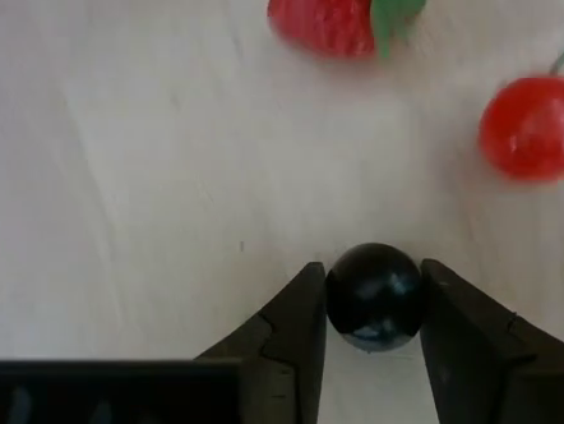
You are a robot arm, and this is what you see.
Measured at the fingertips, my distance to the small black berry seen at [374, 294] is 0.022 meters.
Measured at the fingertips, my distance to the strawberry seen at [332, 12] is 0.066 meters.
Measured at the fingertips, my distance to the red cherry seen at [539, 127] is 0.054 meters.
